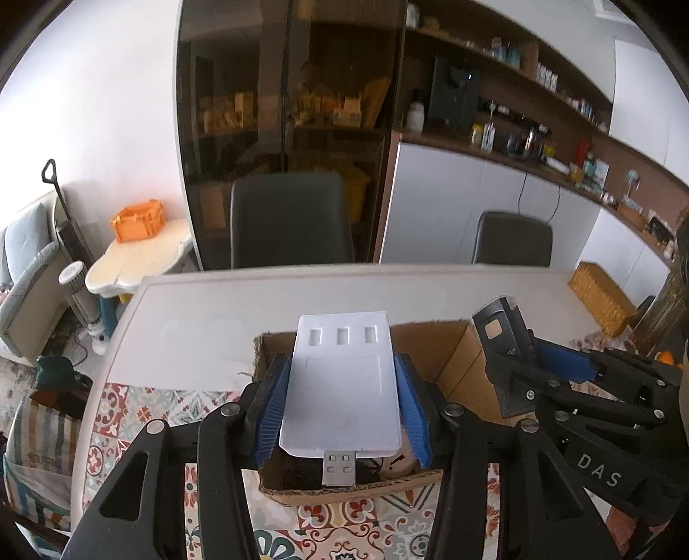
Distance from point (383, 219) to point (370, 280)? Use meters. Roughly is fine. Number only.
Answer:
0.58
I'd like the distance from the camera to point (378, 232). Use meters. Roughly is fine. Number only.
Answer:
1.13
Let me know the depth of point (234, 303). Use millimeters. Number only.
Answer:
480
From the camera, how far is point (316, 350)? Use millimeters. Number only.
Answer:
113
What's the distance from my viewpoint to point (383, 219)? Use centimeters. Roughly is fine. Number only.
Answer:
106
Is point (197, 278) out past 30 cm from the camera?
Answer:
Yes
